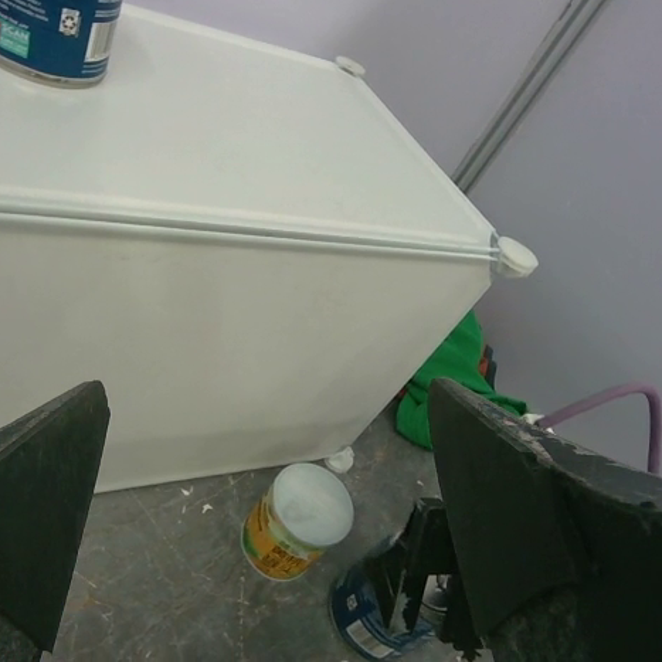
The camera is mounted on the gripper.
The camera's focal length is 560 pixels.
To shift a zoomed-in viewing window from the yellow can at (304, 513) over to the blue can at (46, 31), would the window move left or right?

left

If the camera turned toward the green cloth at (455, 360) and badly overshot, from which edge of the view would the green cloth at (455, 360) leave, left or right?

left

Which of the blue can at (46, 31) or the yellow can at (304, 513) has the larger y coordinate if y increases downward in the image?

the yellow can

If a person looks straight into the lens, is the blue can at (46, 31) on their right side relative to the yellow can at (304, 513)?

yes

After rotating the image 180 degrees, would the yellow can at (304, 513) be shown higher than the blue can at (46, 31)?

yes

